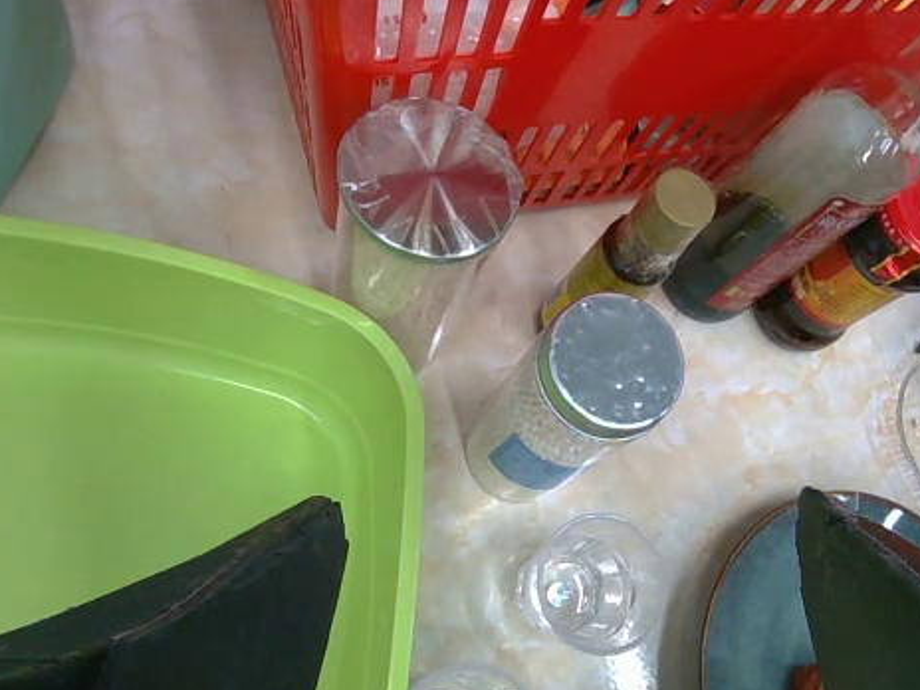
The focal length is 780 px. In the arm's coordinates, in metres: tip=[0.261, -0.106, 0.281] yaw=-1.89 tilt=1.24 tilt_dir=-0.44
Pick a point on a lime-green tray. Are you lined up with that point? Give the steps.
Lime-green tray: at (155, 393)
Going straight down, the gripper lands at: (404, 623)
Gap right in the image ≈ -0.129 m
Gap up in the image ≈ 0.104 m
Image right, in the arm's axes = (cos(yaw), sin(yaw)) = (cos(-1.89), sin(-1.89)) = (-0.314, -0.949)
Image up, in the arm's axes = (-sin(yaw), cos(yaw)) = (0.949, -0.314)
Move = gap right * image right + gap up * image up = -0.129 * (-0.314, -0.949) + 0.104 * (0.949, -0.314) = (0.139, 0.090) m
Goal = tip + move = (0.261, -0.106) + (0.139, 0.090) = (0.400, -0.016) m
Distance to move = sqrt(0.139^2 + 0.090^2) = 0.166 m
Lined up (within 0.02 m)? 0.166 >= 0.02, so no
